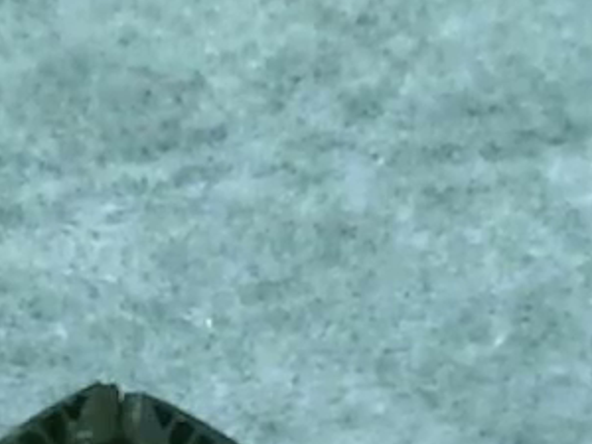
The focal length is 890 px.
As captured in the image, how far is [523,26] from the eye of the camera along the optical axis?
0.137 m

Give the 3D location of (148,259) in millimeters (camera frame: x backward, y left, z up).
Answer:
(-129, 22, -5)

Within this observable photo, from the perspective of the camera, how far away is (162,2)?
13.5cm

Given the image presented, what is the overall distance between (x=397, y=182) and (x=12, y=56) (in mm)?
61

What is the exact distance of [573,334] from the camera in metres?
0.130

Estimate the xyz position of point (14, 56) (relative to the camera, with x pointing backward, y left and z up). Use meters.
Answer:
(-0.132, 0.043, 0.025)

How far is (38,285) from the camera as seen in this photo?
127 millimetres

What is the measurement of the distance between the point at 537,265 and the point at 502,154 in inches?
0.66

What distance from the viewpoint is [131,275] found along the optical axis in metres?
0.128

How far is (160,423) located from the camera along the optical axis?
0.367 feet

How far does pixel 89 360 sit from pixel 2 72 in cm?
4.6

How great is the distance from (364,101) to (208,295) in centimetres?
3.7

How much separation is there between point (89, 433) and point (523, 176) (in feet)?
0.235

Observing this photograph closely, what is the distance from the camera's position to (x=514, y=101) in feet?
0.443

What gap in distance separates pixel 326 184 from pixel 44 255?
4.3cm

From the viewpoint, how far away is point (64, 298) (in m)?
0.127

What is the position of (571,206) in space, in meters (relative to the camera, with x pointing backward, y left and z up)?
(-0.133, -0.039, 0.002)

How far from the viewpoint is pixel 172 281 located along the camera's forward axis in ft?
0.422
